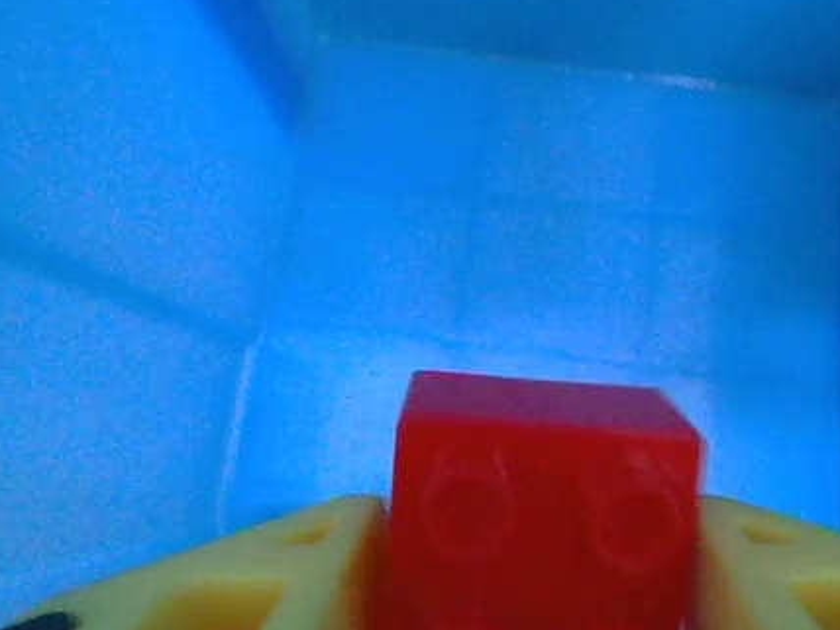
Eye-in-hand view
Please report the distance between the fingertips and the held red brick at (x=548, y=534). Give it in metres. 0.015 meters
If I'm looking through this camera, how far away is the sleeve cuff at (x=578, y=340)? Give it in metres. not found
